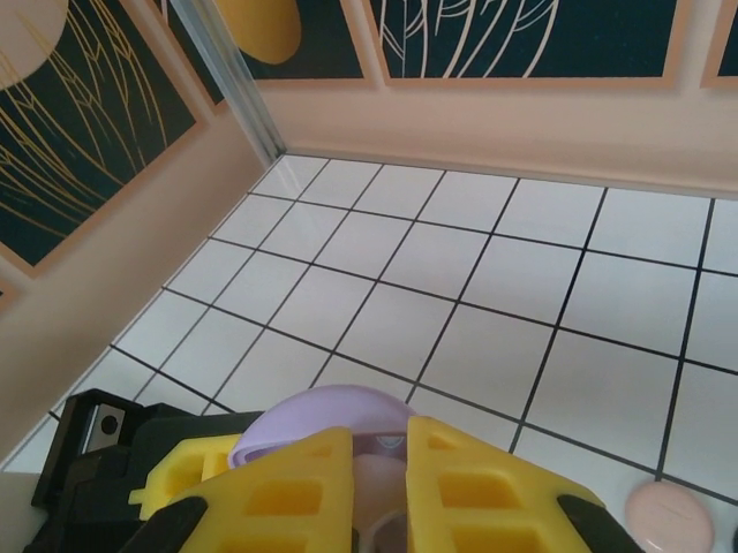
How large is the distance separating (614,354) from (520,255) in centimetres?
14.3

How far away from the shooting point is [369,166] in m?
0.679

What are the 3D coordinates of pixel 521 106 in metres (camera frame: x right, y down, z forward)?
(0.179, -0.205, 0.531)

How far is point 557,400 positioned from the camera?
1.252ft

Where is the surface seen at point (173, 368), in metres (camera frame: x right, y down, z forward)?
(-0.230, 0.103, 0.535)

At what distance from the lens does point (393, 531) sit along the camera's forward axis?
9.0 cm

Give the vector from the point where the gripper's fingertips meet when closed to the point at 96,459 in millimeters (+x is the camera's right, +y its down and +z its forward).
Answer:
(-78, 15, 32)

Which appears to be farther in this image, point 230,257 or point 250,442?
point 230,257

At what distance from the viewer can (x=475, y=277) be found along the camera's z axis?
0.489 m

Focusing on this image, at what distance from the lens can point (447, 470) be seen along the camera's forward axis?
7.0 centimetres

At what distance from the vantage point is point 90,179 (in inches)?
23.44

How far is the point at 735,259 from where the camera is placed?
413 millimetres

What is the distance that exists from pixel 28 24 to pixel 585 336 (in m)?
0.678

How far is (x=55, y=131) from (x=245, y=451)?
0.616m

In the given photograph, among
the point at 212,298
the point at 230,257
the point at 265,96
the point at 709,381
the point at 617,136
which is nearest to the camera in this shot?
the point at 709,381

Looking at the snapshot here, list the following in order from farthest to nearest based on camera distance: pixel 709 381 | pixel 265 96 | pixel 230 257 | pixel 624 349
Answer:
pixel 265 96 → pixel 230 257 → pixel 624 349 → pixel 709 381

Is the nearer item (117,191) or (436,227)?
(436,227)

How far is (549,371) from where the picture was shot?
1.308 feet

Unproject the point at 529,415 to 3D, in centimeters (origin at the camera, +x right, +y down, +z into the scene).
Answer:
(13.5, 11.2, 38.0)

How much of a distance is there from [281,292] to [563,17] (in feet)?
1.375

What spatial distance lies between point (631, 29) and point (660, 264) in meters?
0.221

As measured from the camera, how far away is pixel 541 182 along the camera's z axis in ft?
1.804

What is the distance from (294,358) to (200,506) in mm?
436

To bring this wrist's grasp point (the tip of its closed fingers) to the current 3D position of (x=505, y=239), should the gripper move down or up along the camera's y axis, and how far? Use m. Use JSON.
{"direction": "up", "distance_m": 0.082}

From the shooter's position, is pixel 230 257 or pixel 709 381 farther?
pixel 230 257

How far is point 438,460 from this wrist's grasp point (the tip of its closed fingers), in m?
0.022

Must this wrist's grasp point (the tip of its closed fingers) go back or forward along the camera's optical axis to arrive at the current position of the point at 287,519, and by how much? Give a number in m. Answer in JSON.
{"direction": "back", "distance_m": 0.035}
